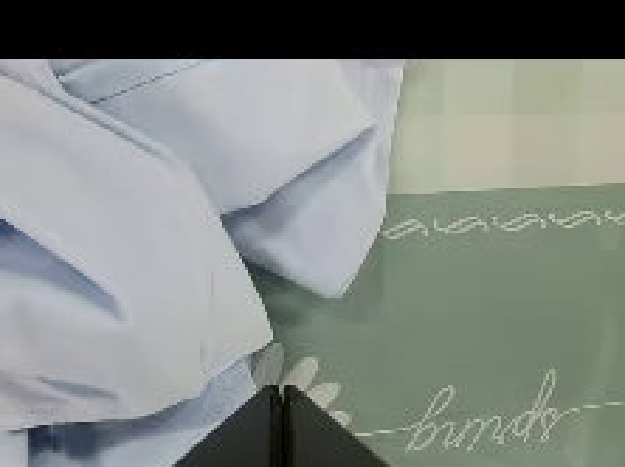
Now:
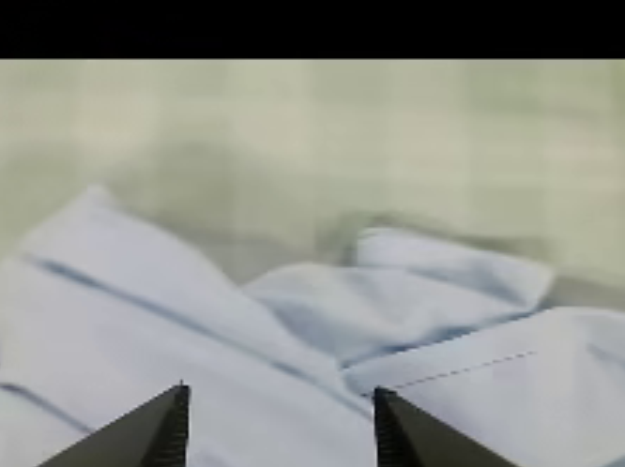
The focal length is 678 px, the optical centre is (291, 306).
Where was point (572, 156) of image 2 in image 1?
out of view
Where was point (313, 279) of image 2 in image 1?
out of view
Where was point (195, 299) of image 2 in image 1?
out of view
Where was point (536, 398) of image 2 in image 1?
[279, 98]
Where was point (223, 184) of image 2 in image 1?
out of view
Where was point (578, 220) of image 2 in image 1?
out of view
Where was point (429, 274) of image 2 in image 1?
out of view
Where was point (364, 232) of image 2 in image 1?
out of view
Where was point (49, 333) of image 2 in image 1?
out of view
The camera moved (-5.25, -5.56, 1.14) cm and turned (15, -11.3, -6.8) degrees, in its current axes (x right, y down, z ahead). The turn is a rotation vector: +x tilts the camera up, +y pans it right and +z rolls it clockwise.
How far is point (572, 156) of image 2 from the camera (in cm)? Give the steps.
In image 1: out of view, so can't triangulate
Depth by eye ≈ 34.9 cm
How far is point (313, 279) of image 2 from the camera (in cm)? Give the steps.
In image 1: out of view, so can't triangulate
Depth by eye ≈ 32.5 cm
